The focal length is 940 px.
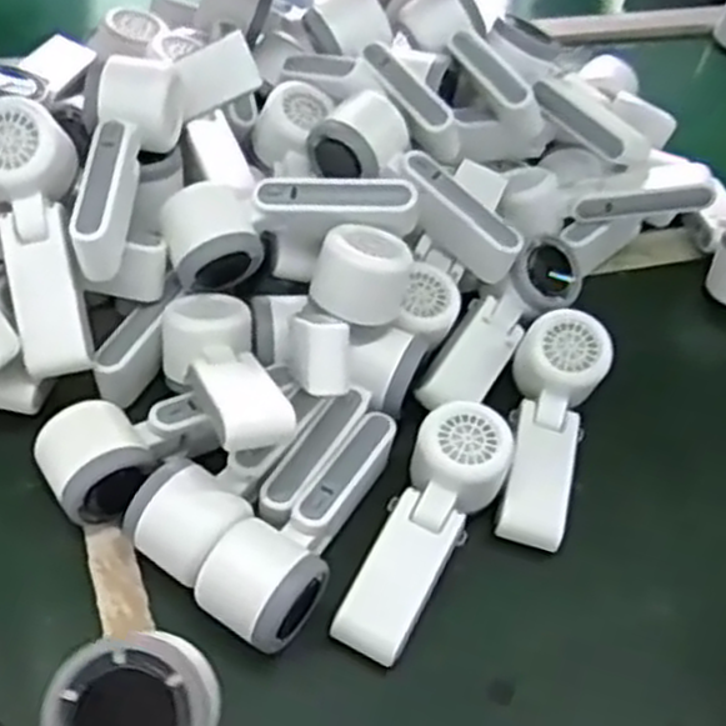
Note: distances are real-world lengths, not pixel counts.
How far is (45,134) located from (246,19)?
0.884 ft

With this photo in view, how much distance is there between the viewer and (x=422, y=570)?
0.534 m

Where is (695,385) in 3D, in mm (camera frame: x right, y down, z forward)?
(252, 18, 734)

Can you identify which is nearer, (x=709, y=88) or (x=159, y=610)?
(x=159, y=610)

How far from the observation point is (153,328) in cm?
60.3

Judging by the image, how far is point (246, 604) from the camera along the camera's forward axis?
1.580 feet

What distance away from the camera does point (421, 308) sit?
0.651m

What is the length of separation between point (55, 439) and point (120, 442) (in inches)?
1.49

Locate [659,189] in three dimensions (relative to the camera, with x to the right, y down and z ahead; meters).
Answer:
(0.220, -0.129, 0.730)

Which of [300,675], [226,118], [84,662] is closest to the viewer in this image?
[84,662]

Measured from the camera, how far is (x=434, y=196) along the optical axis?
66.0 centimetres

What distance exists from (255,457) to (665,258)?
0.418 m

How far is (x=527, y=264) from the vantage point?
26.65 inches

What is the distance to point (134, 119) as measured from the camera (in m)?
0.611

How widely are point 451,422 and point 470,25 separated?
1.177 ft

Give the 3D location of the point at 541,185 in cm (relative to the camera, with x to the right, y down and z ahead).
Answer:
(13.5, -13.4, 73.4)

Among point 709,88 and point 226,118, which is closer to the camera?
point 226,118

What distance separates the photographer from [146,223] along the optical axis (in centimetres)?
63.8

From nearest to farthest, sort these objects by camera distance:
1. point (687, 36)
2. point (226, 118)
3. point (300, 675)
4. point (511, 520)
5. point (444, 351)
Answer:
point (300, 675) → point (511, 520) → point (444, 351) → point (226, 118) → point (687, 36)

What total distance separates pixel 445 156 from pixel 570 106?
11.8cm

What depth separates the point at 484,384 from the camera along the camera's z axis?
0.650m

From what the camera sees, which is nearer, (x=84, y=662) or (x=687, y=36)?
(x=84, y=662)

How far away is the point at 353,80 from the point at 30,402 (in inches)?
12.57
